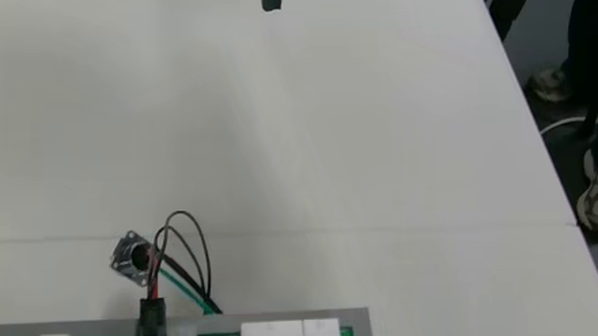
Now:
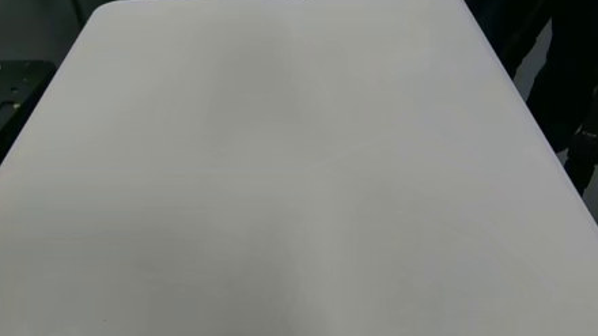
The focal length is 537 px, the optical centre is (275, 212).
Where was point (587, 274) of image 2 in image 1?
[506, 121]
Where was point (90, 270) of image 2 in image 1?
[10, 104]
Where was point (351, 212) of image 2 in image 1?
[288, 52]
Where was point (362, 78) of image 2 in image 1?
out of view
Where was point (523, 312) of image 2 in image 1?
[448, 154]
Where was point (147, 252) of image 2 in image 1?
[73, 87]
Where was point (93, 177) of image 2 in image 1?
out of view
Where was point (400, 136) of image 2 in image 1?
out of view
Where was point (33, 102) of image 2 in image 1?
out of view
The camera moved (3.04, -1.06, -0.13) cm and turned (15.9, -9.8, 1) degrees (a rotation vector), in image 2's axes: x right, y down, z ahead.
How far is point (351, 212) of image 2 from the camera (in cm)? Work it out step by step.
In image 1: (288, 52)
Lens distortion: small
With the camera's turn undone = (288, 52) rotated by (-15.9, 9.8, -1) degrees = (378, 203)
Disparity in x = 378 − 351 = 27 px
Pixels from centre = 378 − 275 = 103 px
Depth = (focal length × move right − pixels from centre × move ahead) / disparity = (537 × 3.04 − 103 × (-0.13)) / 27 = (1632.48 − (-13.39)) / 27 = 1645.87 / 27 = 61.0 cm
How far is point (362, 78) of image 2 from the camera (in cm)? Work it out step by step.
In image 1: out of view, so can't triangulate
Depth ≈ 81.8 cm
